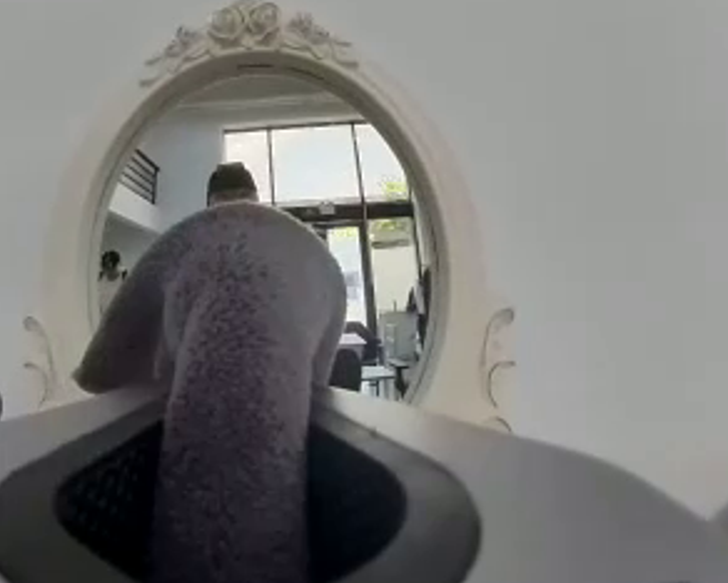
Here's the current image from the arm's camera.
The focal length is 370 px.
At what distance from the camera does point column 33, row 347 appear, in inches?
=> 14.9 in
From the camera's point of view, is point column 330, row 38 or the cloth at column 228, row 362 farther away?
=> point column 330, row 38
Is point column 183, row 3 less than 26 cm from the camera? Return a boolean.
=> false
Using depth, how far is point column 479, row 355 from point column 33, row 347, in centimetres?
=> 55.9 cm
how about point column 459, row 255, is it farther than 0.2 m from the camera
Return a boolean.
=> true
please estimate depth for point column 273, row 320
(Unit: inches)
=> 3.2 in
